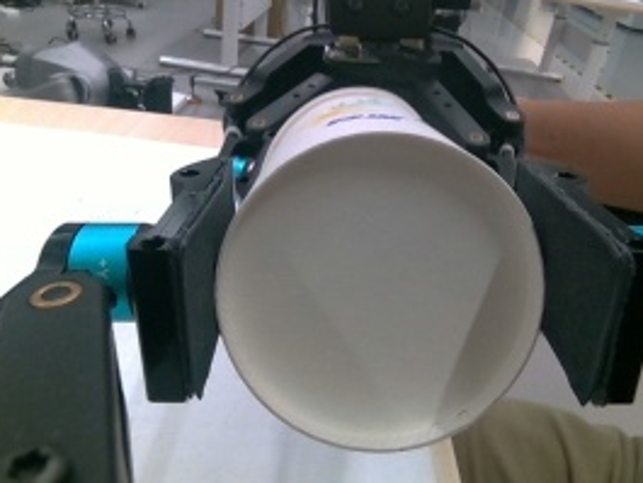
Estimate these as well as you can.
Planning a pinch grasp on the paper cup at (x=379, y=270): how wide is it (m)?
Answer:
Approximately 0.052 m.
